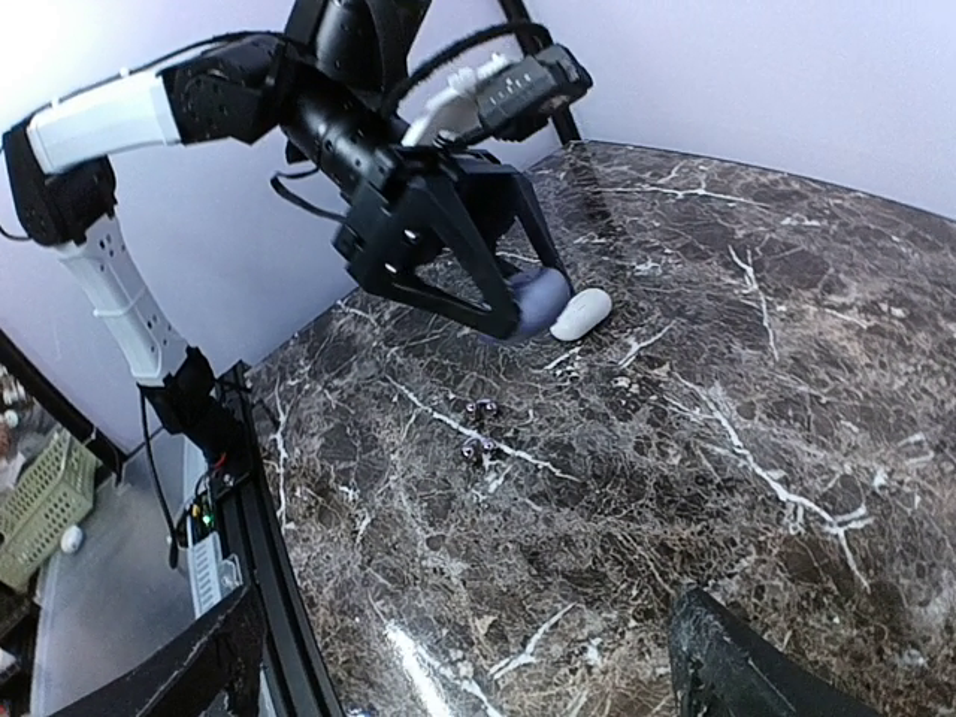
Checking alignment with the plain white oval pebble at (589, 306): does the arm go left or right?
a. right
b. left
a

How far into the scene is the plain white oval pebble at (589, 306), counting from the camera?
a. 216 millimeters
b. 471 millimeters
b

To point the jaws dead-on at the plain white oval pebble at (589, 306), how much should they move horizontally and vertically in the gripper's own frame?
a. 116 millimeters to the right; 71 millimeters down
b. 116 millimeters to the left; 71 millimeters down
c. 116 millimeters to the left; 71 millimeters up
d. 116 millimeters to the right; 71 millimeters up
a

